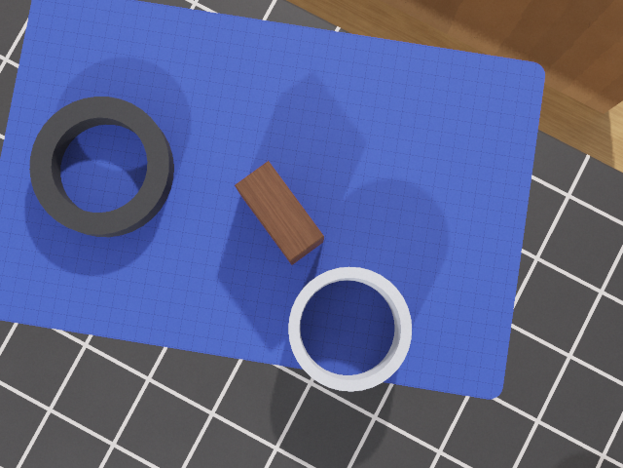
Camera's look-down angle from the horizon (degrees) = 84
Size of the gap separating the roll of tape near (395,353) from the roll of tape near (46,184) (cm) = 13.3
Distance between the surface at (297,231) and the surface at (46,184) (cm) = 20.4
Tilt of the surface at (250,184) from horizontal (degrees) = 0
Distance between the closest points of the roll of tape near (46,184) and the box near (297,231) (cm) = 5.6
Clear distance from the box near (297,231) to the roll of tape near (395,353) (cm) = 2.1
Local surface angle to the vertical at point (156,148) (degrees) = 90
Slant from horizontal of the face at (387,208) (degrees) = 0
